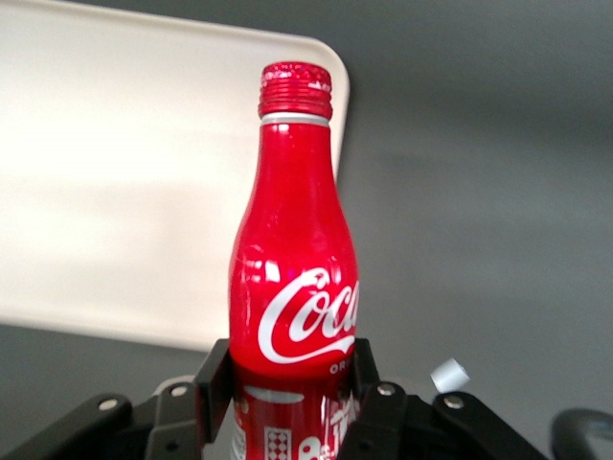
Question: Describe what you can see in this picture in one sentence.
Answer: A red Coca-Cola bottle stands between my black gripper fingers, with a pale tray and a small white piece on a grey surface behind it.

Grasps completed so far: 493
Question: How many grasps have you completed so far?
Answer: I have completed 493 grasps so far.

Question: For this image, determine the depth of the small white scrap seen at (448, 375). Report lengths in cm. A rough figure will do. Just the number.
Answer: 33

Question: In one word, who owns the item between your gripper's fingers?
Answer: Unknown

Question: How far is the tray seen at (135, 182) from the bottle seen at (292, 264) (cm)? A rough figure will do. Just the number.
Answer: 24

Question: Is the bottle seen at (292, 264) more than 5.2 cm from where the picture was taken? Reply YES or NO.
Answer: YES

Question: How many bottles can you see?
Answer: I can see one bottle.

